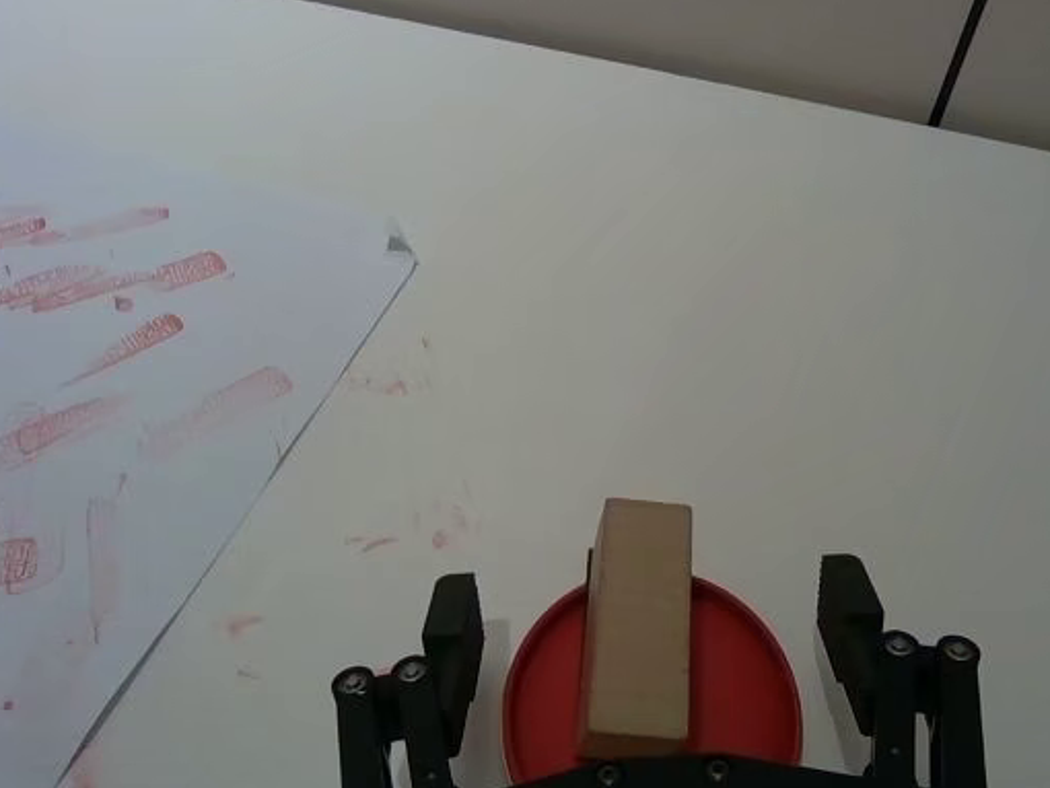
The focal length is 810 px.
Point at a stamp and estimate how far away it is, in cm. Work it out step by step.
Position in the image: (643, 616)
Edges: (585, 627), (690, 630)
Span in the image = sqrt((690 - 585)^2 + (630 - 627)^2) = 105 px
Real span ≈ 2.2 cm
Depth = focal length * real span / span in the image = 810 * 2.2 / 105 = 17.0 cm
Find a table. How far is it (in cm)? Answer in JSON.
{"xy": [383, 507], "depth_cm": 22.5}
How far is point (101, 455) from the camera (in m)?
0.226
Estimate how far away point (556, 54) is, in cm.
35.5
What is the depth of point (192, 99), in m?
0.314
